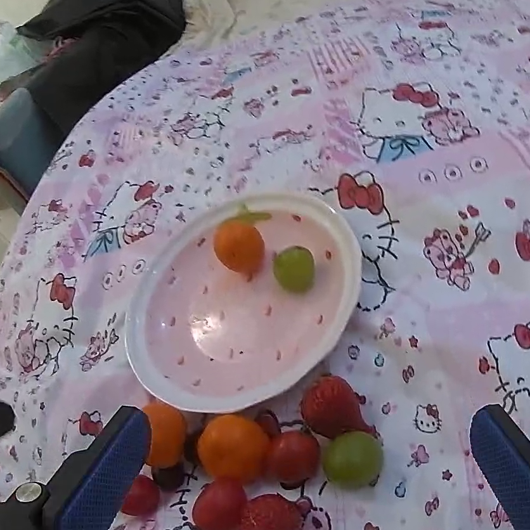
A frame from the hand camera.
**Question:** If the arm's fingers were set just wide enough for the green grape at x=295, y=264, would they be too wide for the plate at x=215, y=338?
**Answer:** No

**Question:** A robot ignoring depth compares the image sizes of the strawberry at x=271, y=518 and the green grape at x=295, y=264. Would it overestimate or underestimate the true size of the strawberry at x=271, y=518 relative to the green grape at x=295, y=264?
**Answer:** Overestimate

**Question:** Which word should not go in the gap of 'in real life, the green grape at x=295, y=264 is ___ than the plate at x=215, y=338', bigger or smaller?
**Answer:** Bigger

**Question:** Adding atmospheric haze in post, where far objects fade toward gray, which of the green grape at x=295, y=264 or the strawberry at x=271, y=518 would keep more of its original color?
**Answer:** The strawberry

